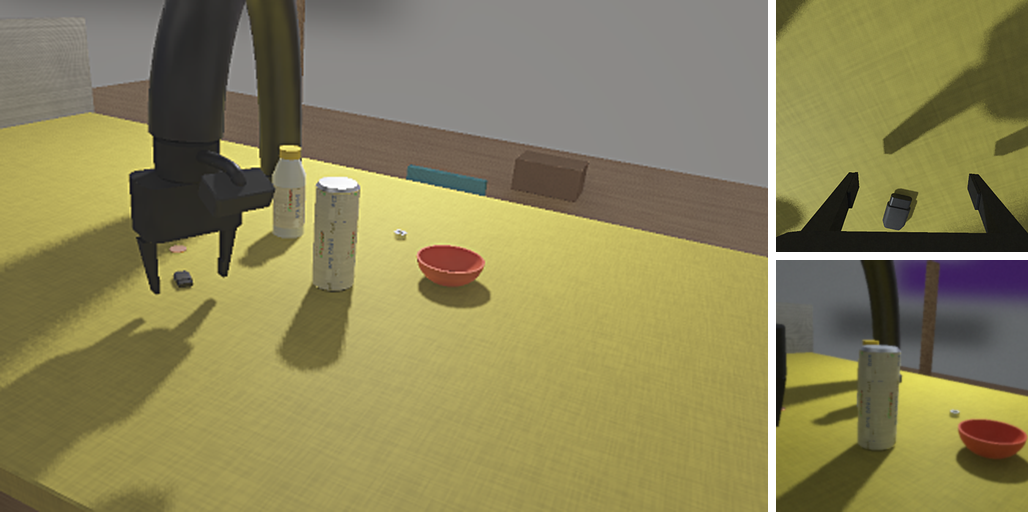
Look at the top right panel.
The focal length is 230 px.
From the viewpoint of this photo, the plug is 7 in away.
